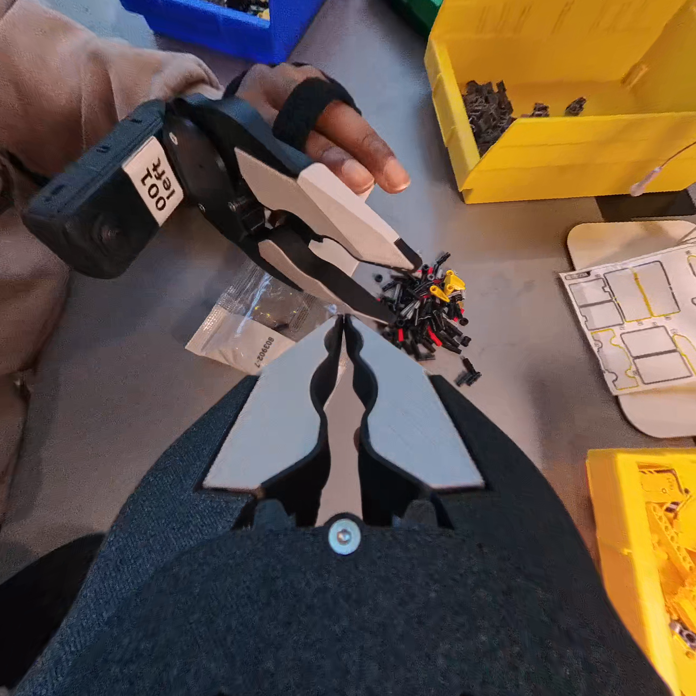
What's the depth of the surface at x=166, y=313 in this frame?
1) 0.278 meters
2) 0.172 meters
1
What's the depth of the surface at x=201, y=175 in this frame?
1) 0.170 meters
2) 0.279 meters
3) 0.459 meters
1
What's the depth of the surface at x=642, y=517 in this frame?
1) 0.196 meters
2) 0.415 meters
1
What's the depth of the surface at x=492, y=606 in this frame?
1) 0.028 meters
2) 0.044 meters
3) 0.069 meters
2
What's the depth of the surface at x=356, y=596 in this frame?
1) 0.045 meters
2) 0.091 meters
1
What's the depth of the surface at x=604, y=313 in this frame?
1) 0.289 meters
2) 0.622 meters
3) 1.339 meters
1
